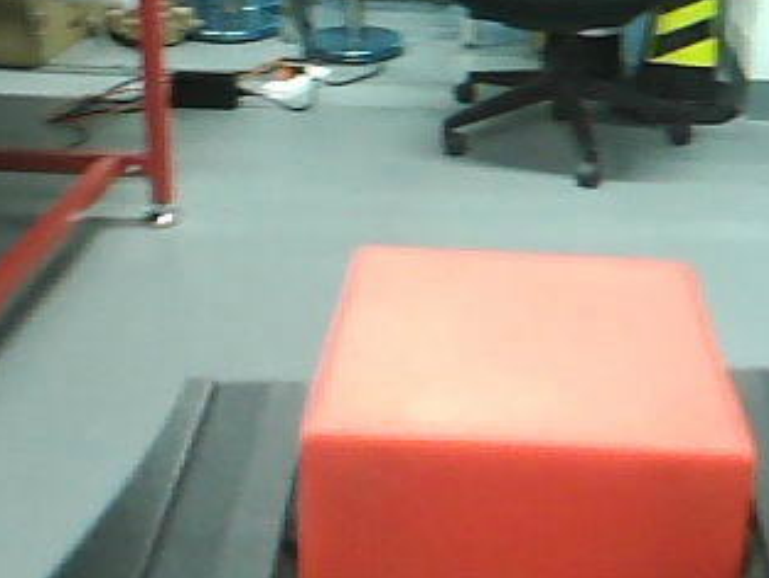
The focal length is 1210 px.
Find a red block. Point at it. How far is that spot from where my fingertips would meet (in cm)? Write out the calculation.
Where the fingertips would meet: pixel (503, 425), depth ≈ 12.0 cm
Red block: pixel (529, 478), depth ≈ 9.4 cm
Ahead = object depth - fingertip depth = 9.4 - 12.0 = -2.6 cm
Right of the fingertips ≈ 0.2 cm
Down from the fingertips ≈ -0.3 cm
Straight-line distance = √(ahead² + right² + down²) = √((-2.6)² + 0.2² + (-0.3)²) = 2.6 cm
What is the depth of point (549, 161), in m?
2.762
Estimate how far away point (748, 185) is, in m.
2.630
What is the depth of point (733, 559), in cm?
9.7
